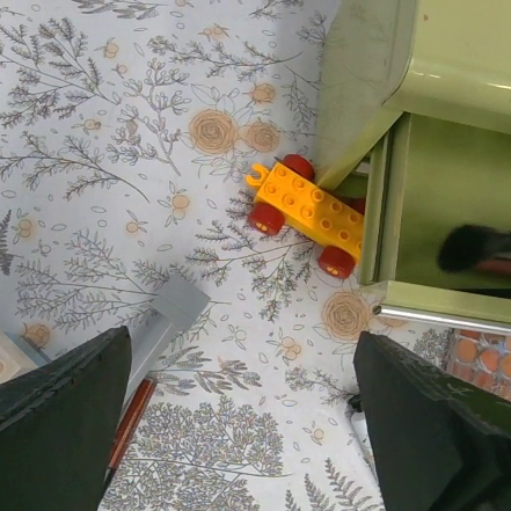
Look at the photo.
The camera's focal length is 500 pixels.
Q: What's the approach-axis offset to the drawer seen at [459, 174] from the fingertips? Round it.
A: 19 cm.
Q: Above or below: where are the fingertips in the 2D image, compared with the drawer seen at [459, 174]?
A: Below.
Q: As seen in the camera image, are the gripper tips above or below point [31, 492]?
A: Above.
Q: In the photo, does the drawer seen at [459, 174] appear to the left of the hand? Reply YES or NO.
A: NO.
